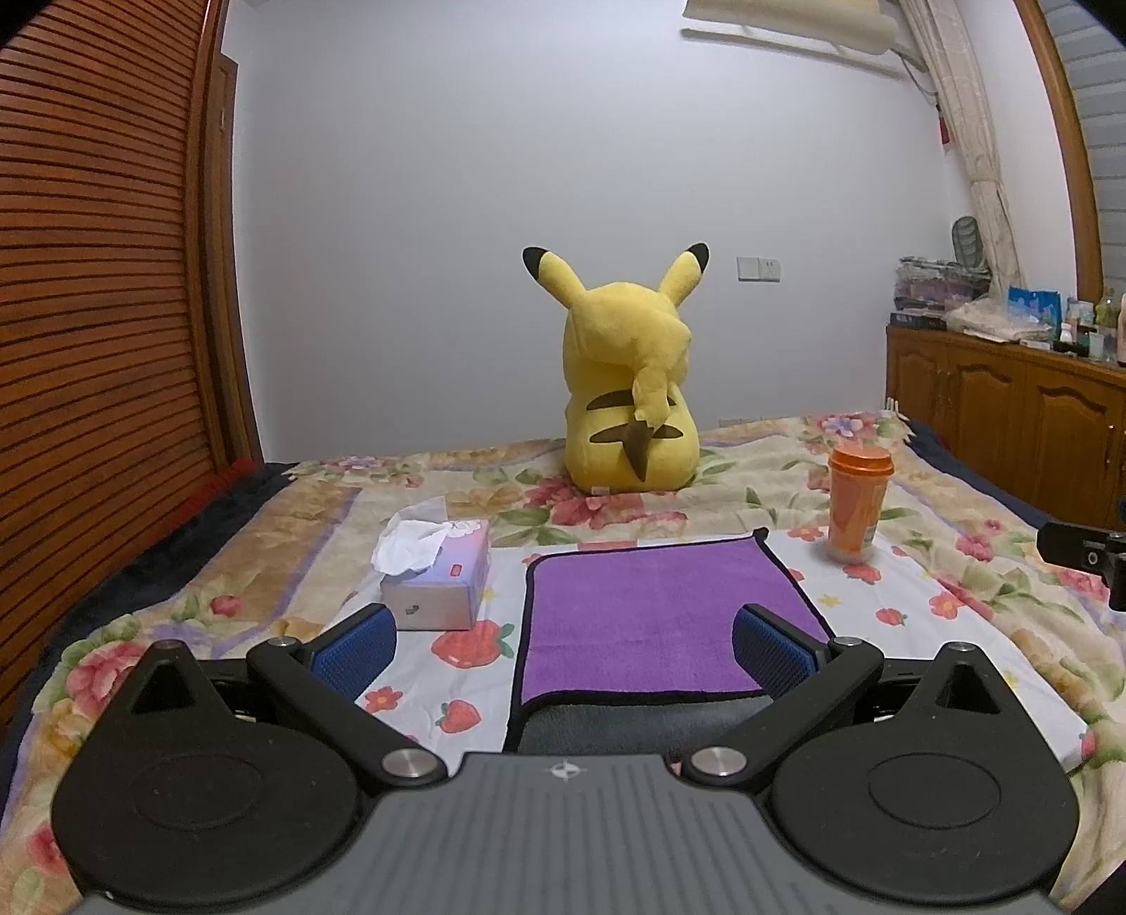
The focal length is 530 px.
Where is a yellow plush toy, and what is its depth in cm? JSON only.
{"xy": [630, 381], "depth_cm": 83.8}
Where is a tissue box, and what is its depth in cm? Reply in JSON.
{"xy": [440, 578], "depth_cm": 48.5}
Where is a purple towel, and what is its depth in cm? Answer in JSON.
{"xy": [655, 613], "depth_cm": 50.4}
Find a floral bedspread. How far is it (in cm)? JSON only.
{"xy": [704, 507], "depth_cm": 79.7}
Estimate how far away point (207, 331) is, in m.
0.786
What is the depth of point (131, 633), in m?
0.398
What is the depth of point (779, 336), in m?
1.813
